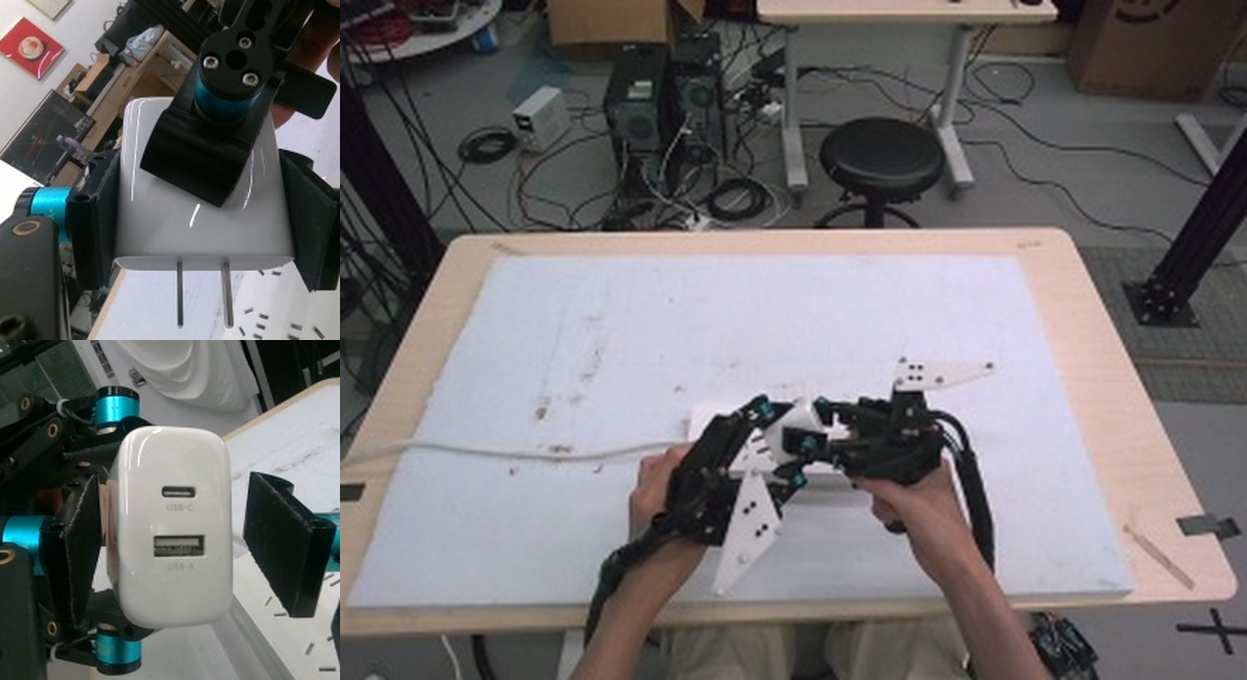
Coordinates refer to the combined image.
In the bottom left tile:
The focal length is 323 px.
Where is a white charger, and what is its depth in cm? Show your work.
Location: (171, 523)
Opposite edges: (163, 426), (168, 626)
Size in pixels = √((168 − 163)² + (626 − 426)²) = 200 px
Actual size ≈ 5.8 cm
Depth = focal length × actual size ÷ size in pixels = 323 × 5.8 ÷ 200 = 9.4 cm
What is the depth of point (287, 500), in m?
0.090
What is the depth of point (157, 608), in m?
0.092
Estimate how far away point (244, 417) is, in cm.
187.9
